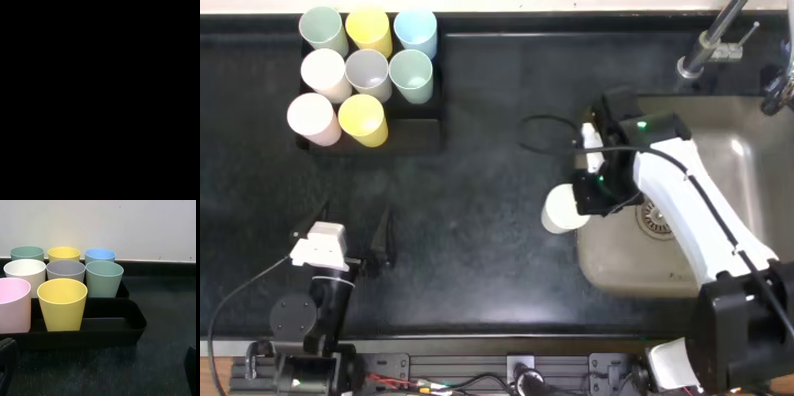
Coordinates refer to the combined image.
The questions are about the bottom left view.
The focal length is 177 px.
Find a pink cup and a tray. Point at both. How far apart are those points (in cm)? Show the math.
Pink cup: at (5, 305), depth ≈ 23.5 cm
Tray: at (131, 322), depth ≈ 34.1 cm
Difference in the image plane ≈ 19.6 cm
Depth difference = 34.1 - 23.5 = 10.6 cm
Total distance = √(difference in the image plane² + depth difference²) = √(19.6² + 10.6²) = 22.3 cm
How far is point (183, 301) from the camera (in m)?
0.440
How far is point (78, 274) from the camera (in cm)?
33.0
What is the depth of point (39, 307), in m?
0.326
